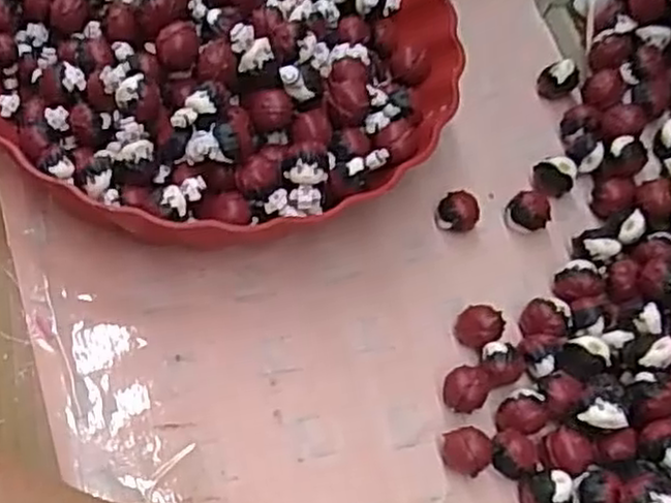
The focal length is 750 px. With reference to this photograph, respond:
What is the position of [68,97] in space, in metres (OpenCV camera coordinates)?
(-0.131, -0.076, 0.360)

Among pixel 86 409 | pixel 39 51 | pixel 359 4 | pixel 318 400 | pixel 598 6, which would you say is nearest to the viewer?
pixel 86 409

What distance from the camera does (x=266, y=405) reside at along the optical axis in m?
0.328

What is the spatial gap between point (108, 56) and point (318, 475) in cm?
21.8

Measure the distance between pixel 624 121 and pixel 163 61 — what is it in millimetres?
239

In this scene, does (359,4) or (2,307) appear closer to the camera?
(2,307)

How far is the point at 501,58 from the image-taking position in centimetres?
49.8

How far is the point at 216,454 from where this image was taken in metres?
0.308

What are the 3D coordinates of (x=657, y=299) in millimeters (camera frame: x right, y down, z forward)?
(140, 25, 384)

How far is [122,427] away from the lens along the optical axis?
304 millimetres

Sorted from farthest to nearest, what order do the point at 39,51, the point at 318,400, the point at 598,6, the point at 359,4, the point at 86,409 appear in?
the point at 598,6 > the point at 359,4 > the point at 39,51 > the point at 318,400 > the point at 86,409

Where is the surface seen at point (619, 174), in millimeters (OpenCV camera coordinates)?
(136, -35, 428)

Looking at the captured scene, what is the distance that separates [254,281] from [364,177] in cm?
6.9

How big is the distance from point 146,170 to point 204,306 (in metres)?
0.068

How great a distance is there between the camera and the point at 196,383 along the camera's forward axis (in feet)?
1.064

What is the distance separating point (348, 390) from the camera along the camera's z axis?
1.123 feet

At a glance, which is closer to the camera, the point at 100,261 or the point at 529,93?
the point at 100,261

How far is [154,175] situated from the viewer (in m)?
0.347

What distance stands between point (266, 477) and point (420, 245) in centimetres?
15.1

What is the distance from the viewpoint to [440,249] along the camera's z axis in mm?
404

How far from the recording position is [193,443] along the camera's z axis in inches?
12.12

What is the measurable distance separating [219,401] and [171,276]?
68 millimetres

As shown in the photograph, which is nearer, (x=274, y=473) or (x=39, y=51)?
(x=274, y=473)
